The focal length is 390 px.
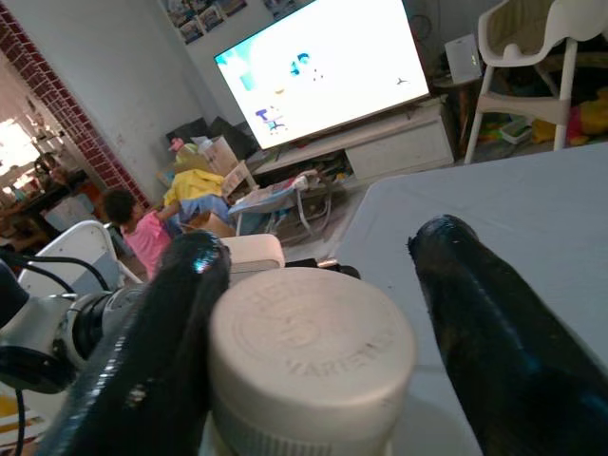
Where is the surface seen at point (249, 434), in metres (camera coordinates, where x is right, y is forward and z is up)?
(-0.009, 0.064, -0.036)

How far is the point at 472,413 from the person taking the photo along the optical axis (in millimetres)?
68

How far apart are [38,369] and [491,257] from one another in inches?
14.80

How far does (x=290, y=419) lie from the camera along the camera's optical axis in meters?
0.060

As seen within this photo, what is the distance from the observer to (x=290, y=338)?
69 millimetres

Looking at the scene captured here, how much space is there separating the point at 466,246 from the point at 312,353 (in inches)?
1.54

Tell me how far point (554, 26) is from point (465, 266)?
4.452 ft

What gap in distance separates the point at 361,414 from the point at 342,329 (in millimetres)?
16

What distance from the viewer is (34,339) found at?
1.051ft

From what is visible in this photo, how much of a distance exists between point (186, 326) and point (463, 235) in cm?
5.9

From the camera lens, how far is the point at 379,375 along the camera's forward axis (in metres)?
0.066

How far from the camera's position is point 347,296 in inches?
3.29

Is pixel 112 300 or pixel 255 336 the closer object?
pixel 255 336

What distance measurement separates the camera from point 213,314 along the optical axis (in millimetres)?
73

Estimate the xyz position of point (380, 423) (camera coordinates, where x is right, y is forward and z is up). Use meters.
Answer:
(0.013, 0.064, -0.034)

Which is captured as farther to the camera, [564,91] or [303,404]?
[564,91]

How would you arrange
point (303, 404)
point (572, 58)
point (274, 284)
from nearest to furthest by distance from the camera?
point (303, 404) < point (274, 284) < point (572, 58)

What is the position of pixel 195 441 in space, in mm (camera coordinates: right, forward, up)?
(-19, 65, -37)

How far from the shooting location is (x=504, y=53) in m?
1.267

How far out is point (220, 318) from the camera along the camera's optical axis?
0.234 ft

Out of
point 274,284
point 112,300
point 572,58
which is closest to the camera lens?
point 274,284

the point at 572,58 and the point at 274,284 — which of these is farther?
the point at 572,58
